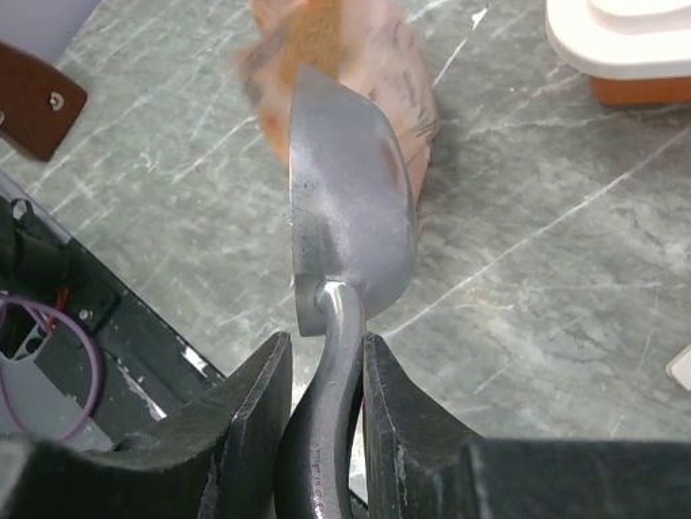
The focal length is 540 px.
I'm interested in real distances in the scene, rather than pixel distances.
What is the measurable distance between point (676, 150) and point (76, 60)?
0.707 m

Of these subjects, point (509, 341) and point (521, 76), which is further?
point (521, 76)

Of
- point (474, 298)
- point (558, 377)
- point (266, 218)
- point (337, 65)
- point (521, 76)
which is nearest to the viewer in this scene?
point (337, 65)

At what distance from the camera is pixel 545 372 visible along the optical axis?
39.8 centimetres

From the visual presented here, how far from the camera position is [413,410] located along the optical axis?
89 millimetres

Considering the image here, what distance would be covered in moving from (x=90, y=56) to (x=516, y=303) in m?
0.629

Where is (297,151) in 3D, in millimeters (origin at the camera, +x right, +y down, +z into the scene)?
(-14, -31, 155)

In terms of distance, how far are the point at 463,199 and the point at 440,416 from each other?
0.394m

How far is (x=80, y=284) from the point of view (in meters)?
0.578

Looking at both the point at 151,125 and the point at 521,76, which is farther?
the point at 151,125

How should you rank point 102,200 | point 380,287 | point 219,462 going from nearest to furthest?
point 219,462
point 380,287
point 102,200

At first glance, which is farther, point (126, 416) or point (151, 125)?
point (151, 125)

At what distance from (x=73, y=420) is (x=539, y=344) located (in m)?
0.451

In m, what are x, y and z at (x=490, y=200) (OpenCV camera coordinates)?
(0.123, -0.050, 0.455)

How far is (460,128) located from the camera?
486 millimetres

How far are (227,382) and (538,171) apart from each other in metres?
0.403

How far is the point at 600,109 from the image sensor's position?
44.7 cm

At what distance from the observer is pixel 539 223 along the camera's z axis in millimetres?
435

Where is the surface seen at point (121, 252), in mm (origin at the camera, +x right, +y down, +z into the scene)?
(-245, -8, 582)

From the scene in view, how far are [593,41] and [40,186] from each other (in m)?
0.628

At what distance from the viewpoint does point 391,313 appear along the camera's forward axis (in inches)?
17.88

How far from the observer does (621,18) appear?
0.333 m

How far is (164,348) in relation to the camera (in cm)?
52.1
